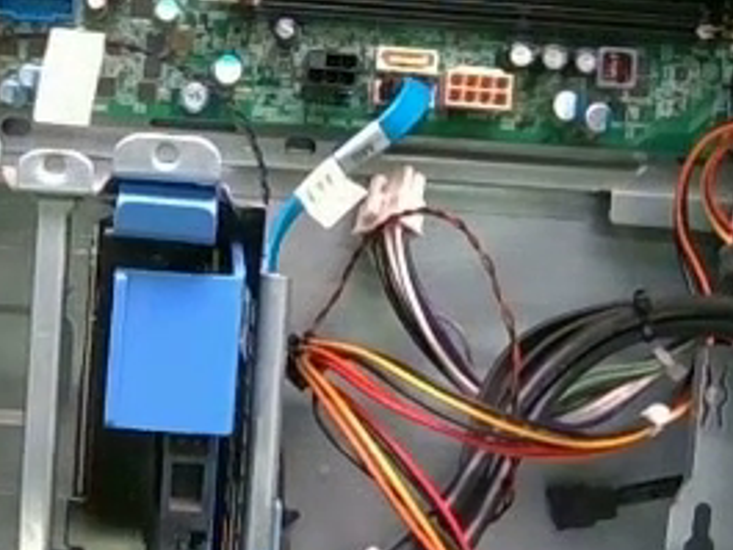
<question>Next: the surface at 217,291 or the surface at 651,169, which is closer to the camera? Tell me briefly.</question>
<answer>the surface at 217,291</answer>
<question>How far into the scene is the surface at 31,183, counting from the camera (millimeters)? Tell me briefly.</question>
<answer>Around 166 mm.</answer>
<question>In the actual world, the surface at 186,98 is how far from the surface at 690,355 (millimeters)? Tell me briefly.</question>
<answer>approx 159 mm</answer>
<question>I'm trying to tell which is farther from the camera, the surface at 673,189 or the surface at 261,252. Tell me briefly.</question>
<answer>The surface at 673,189 is more distant.</answer>
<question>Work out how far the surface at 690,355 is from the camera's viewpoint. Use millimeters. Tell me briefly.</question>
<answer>Around 325 mm.</answer>
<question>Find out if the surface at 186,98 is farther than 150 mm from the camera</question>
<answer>yes</answer>
